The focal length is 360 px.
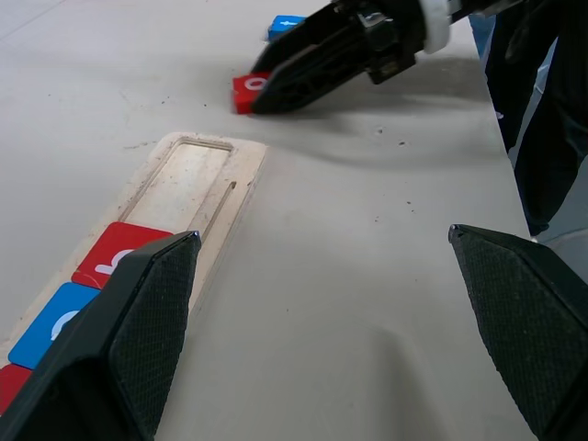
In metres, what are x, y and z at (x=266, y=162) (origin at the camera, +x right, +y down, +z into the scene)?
(-0.015, -0.032, 0.194)

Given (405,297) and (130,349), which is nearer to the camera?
(130,349)

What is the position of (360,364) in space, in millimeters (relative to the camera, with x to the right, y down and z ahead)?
(23, 50, 125)

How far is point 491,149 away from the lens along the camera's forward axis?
20.1 cm

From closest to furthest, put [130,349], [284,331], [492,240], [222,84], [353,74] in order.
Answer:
1. [130,349]
2. [492,240]
3. [284,331]
4. [353,74]
5. [222,84]

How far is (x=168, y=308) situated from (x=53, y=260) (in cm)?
11.1

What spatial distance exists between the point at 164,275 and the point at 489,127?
210mm

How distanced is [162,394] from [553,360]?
7.5 centimetres

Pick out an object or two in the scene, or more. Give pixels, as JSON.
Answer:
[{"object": "blue block", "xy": [286, 24]}]

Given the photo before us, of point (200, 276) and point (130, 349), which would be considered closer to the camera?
point (130, 349)

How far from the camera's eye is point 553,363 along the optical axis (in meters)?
0.063

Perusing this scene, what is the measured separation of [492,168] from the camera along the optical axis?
19.1cm

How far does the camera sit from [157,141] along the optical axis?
20.7 cm

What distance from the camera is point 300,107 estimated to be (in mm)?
217

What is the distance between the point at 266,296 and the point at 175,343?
0.205 feet

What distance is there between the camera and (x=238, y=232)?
0.540ft

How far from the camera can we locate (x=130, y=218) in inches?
6.64

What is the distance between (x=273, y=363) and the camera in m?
0.125
